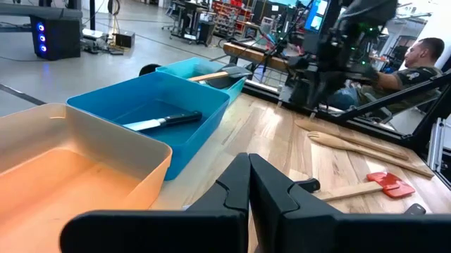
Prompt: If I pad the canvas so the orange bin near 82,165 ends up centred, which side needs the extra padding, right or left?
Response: left

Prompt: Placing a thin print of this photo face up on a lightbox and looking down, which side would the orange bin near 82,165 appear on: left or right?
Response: left

